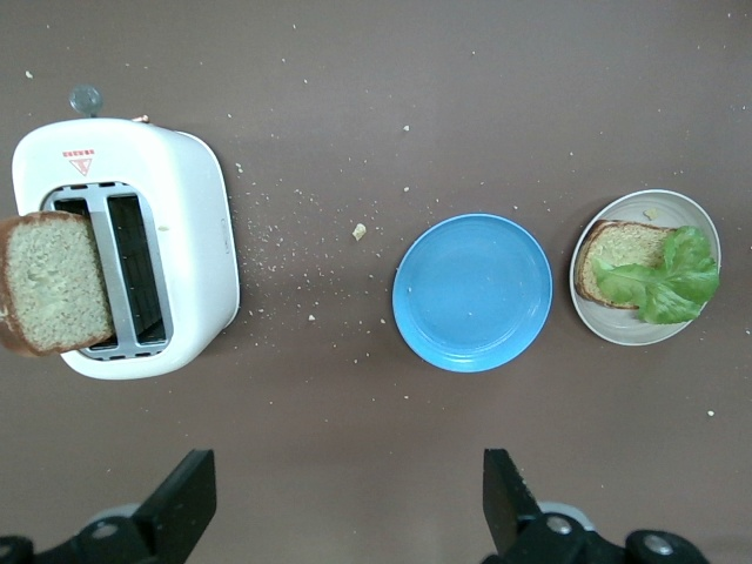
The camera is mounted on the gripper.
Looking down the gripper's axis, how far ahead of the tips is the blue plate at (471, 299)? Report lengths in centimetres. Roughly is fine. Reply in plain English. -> The approach depth from the fingertips to the blue plate at (471, 299) is about 41cm.
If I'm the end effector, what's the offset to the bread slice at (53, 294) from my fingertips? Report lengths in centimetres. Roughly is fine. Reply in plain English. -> To bring the fingertips to the bread slice at (53, 294), the gripper must move 23cm left, 4cm up and 17cm forward.
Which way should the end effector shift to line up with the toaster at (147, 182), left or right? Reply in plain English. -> In the photo, the toaster at (147, 182) is found to the left of the gripper.
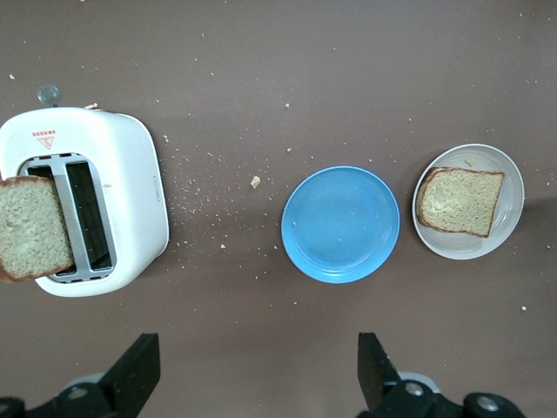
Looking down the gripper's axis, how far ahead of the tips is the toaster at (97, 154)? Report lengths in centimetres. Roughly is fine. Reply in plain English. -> The approach depth from the fingertips to the toaster at (97, 154) is about 22cm.
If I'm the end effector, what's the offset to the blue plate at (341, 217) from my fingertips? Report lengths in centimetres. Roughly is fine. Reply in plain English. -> To bring the fingertips to the blue plate at (341, 217), the gripper must move 11cm right, 2cm up and 41cm forward.
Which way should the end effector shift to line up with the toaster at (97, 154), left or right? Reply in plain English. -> In the photo, the toaster at (97, 154) is found to the left of the gripper.
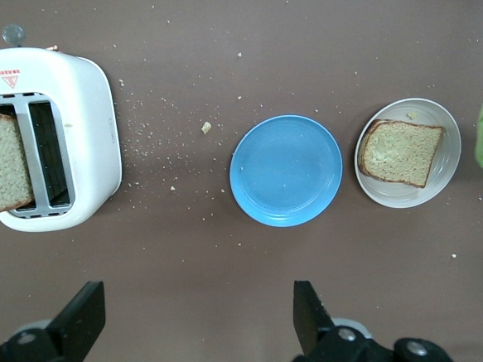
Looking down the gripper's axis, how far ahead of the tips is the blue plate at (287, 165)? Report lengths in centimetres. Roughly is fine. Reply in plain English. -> The approach depth from the fingertips to the blue plate at (287, 165) is about 41cm.
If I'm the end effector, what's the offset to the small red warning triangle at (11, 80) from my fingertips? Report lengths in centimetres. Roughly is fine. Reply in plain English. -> To bring the fingertips to the small red warning triangle at (11, 80), the gripper must move 23cm left, 14cm up and 21cm forward.
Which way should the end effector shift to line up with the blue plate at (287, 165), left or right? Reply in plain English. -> In the photo, the blue plate at (287, 165) is found to the right of the gripper.
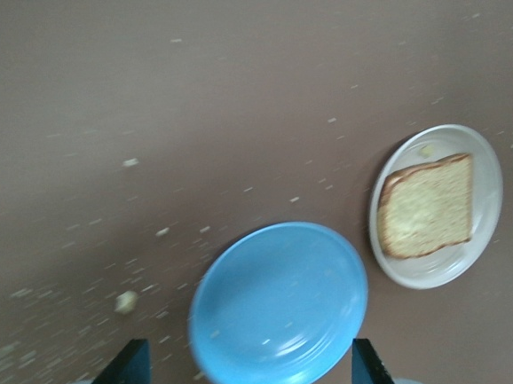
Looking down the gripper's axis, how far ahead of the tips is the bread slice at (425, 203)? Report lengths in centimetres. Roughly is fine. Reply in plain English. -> The approach depth from the fingertips to the bread slice at (425, 203) is about 25cm.
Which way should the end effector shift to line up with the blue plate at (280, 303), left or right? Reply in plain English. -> In the photo, the blue plate at (280, 303) is found to the right of the gripper.
